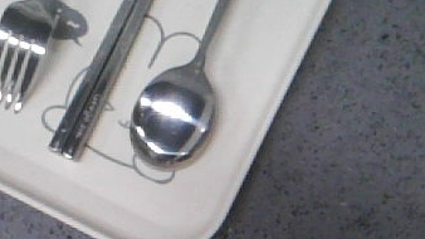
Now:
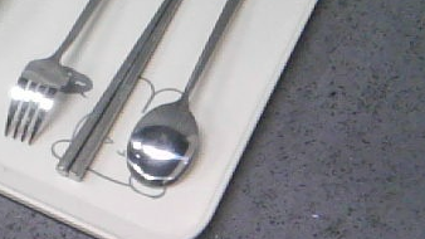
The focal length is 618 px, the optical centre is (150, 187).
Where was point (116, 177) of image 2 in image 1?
[117, 157]
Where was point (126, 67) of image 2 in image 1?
[128, 4]
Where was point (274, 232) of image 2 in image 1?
[296, 224]
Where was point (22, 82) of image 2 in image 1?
[1, 32]
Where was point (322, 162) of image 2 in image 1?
[360, 134]
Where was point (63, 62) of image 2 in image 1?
out of view
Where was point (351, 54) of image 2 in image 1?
out of view
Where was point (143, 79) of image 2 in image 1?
[150, 18]
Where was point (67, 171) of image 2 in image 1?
[61, 151]
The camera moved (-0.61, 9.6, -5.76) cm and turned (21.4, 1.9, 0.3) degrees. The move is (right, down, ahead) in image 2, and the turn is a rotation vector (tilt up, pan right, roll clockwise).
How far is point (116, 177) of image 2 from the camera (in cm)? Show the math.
Same point in image 1: (117, 157)
Lens distortion: small
With the camera's turn undone = (117, 157) rotated by (-21.4, -1.9, -0.3) degrees = (94, 396)
Parallax in y = 396 - 177 = 219 px
Pixels from centre = 396 - 187 = 209 px
Depth = (focal length × move down - pixels from centre × move ahead) / parallax = (618 × 9.6 - 209 × (-5.76)) / 219 = (5932.8 - (-1203.84)) / 219 = 7136.64 / 219 = 32.6 cm
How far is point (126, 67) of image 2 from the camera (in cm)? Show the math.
Same point in image 1: (128, 4)
Lens distortion: small
With the camera's turn undone = (128, 4) rotated by (-21.4, -1.9, -0.3) degrees = (108, 240)
Parallax in y = 240 - 67 = 173 px
Pixels from centre = 240 - 187 = 53 px
Depth = (focal length × move down - pixels from centre × move ahead) / parallax = (618 × 9.6 - 53 × (-5.76)) / 173 = (5932.8 - (-305.28)) / 173 = 6238.08 / 173 = 36.1 cm
